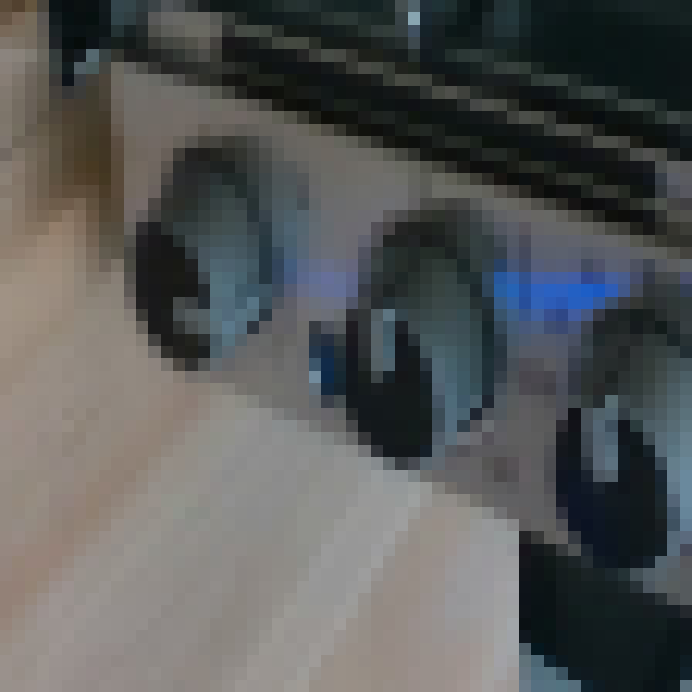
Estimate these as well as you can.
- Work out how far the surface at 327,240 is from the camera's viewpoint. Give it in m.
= 0.38
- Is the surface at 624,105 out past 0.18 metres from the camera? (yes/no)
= yes
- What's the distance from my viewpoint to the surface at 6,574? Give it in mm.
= 436
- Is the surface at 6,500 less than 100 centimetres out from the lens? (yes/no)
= yes
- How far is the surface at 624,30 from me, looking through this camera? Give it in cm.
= 36
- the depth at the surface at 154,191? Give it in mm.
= 411
